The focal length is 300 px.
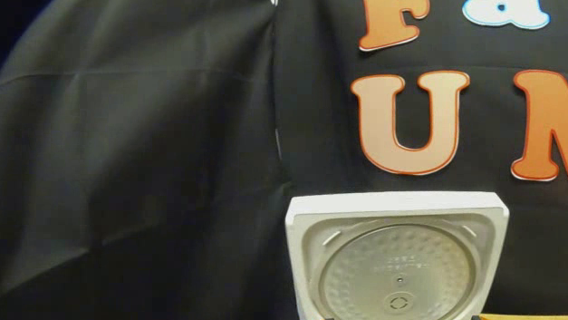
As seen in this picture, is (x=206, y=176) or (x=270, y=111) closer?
(x=206, y=176)

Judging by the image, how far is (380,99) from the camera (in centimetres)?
75.6

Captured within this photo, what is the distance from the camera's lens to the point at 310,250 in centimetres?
28.7

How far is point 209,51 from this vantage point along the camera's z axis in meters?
0.798

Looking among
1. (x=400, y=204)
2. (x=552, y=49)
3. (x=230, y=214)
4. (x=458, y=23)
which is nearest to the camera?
(x=400, y=204)

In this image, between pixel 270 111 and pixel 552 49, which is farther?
pixel 270 111

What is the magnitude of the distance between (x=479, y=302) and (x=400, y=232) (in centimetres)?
15.6

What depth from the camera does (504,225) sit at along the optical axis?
214 millimetres

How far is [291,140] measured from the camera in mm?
988

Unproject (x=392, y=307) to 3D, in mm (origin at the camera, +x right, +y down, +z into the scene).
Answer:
(120, 202, 288)

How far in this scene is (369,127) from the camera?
78.0 cm

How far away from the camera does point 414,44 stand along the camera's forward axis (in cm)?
68.4

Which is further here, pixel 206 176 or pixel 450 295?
pixel 206 176

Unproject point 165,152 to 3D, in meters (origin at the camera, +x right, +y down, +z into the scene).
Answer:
(-0.299, -0.031, 0.680)

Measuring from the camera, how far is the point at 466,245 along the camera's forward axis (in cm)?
23.9

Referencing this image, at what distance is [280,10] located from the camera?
1.008 meters

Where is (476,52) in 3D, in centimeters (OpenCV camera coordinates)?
(43.0, -33.1, 56.0)

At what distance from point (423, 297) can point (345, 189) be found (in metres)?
0.647

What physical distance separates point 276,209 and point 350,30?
704 mm

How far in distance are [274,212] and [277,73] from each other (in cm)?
54.0

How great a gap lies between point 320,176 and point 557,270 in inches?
30.34

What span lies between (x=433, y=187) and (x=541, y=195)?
0.887 ft

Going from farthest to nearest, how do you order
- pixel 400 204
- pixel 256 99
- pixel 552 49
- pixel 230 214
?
1. pixel 256 99
2. pixel 230 214
3. pixel 552 49
4. pixel 400 204
